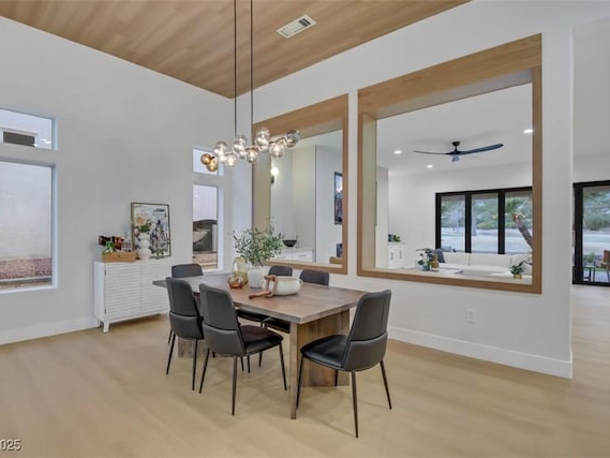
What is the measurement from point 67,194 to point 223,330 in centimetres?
310

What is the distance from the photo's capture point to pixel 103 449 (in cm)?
188

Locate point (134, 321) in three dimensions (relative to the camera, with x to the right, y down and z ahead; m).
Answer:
(-2.32, 1.25, 4.47)

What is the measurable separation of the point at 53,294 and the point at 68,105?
2285 mm

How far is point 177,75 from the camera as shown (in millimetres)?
4896

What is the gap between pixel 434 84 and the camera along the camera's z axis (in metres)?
3.47

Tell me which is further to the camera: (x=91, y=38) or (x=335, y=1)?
(x=91, y=38)

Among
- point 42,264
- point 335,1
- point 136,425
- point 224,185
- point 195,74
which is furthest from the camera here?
point 224,185

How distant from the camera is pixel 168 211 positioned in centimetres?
493

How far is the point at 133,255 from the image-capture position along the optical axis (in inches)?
168

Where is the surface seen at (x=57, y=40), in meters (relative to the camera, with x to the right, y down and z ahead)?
(-2.95, -2.25, 3.92)

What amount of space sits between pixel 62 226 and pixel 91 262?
1.80 ft

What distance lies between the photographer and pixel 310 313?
2.10 meters

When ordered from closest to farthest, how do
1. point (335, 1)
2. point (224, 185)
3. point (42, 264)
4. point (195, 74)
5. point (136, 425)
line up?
1. point (136, 425)
2. point (335, 1)
3. point (42, 264)
4. point (195, 74)
5. point (224, 185)

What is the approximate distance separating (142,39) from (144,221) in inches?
90.1

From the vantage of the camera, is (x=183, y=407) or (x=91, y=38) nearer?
(x=183, y=407)

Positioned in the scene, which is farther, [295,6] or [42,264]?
[42,264]

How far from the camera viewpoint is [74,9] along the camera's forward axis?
11.2 feet

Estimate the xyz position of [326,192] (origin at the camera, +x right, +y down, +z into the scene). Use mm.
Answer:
(469, -801, 7253)

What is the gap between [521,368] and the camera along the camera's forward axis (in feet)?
9.78

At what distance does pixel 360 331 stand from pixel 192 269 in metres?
2.29

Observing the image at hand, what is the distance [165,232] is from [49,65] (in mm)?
2400

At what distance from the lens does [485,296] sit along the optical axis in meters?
3.22
